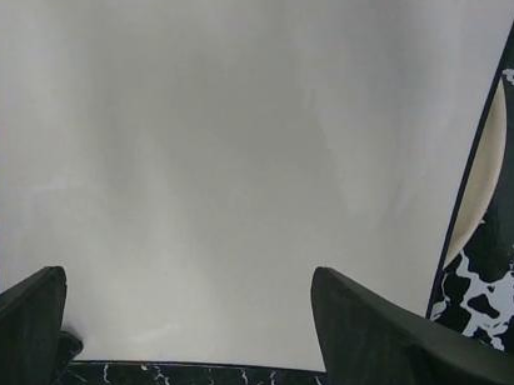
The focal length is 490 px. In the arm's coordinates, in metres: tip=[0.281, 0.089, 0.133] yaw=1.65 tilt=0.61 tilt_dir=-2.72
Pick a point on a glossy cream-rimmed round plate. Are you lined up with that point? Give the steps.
Glossy cream-rimmed round plate: pixel (483, 178)
Where the gripper would land, going straight down: (240, 186)
Offset right in the picture ≈ 0.119 m
Offset up in the picture ≈ 0.009 m
Picture right, in the arm's axes = (cos(yaw), sin(yaw)) = (cos(1.65), sin(1.65)) = (-0.079, 0.997)
Picture up, in the arm's axes = (-sin(yaw), cos(yaw)) = (-0.997, -0.079)
Move = offset right × picture right + offset up × picture up = 0.119 × (-0.079, 0.997) + 0.009 × (-0.997, -0.079) = (-0.018, 0.118) m
New position = tip + move = (0.281, 0.089) + (-0.018, 0.118) = (0.263, 0.207) m
Length of the move = √((-0.018)² + 0.118²) = 0.119 m
Lined up (within 0.02 m)? 0.119 ≥ 0.02, so no
